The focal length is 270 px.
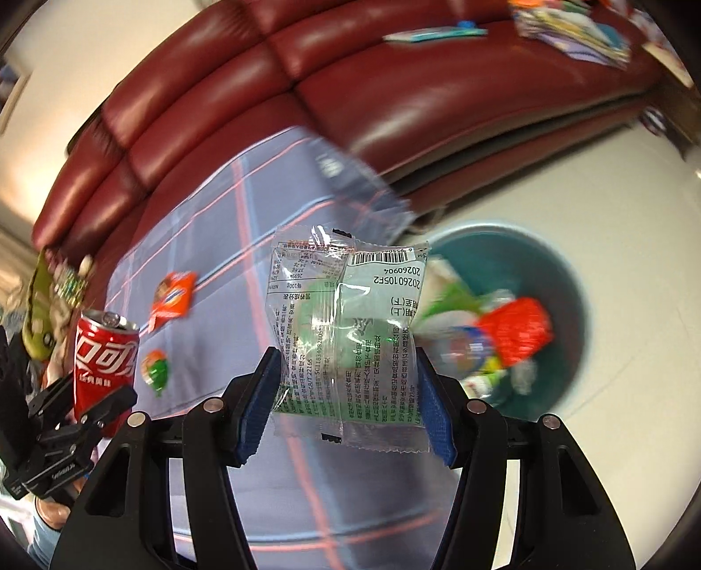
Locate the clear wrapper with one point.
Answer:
[347,340]

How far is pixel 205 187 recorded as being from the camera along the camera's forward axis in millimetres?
432

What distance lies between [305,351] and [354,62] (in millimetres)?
881

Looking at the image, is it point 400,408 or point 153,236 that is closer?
point 400,408

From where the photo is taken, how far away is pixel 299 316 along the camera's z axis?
111mm

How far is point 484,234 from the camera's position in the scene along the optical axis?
279 mm

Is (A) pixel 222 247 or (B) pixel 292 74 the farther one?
(B) pixel 292 74

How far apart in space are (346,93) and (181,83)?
66.9 cm

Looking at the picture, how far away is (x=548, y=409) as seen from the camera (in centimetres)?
18.1

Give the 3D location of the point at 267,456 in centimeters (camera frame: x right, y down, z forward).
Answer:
(-7.3, 15.2, 19.8)

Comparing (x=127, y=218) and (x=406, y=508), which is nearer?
(x=406, y=508)

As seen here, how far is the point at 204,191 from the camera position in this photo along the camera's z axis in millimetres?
429

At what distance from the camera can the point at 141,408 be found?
0.920 feet

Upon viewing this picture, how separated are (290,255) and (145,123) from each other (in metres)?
1.143

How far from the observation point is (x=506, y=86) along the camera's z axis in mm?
414

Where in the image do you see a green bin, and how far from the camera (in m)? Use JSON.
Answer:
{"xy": [568, 282], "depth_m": 0.218}

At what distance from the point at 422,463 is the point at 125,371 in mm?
227

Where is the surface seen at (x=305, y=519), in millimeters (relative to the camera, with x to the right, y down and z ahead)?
(-36, 195, 161)

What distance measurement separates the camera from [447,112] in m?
0.439
